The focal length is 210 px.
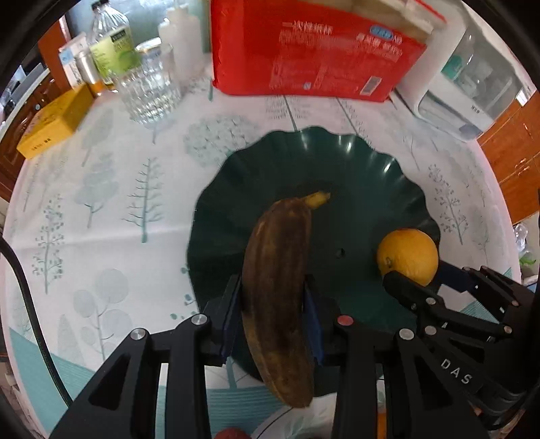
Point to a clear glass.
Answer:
[149,88]

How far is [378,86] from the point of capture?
226 mm

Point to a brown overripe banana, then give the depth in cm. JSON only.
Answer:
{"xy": [277, 290], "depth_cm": 9.7}

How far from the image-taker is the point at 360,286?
16.5 centimetres

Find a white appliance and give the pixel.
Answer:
(473, 88)

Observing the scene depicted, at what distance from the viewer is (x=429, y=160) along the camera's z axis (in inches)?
9.51

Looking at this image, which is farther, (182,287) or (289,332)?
(182,287)

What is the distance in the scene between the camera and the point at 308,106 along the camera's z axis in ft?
0.788

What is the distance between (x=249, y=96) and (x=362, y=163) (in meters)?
0.170

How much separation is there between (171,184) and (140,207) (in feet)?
0.127

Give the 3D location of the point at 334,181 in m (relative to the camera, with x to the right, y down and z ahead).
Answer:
(0.064, -0.047, 0.193)

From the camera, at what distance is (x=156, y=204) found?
17.6 cm

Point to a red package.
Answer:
(311, 51)

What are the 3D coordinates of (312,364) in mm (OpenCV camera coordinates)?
(27, 83, 106)

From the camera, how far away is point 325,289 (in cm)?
16.1

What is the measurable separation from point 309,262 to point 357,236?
0.054m

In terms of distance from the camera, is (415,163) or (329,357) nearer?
(329,357)

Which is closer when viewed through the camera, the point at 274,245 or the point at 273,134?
the point at 274,245

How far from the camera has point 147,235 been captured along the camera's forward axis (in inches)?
6.54

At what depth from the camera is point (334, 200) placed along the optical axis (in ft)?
0.613

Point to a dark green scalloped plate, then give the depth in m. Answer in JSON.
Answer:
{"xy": [338, 162], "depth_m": 0.197}

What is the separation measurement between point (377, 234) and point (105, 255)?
0.871 feet

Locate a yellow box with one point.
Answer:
[54, 122]
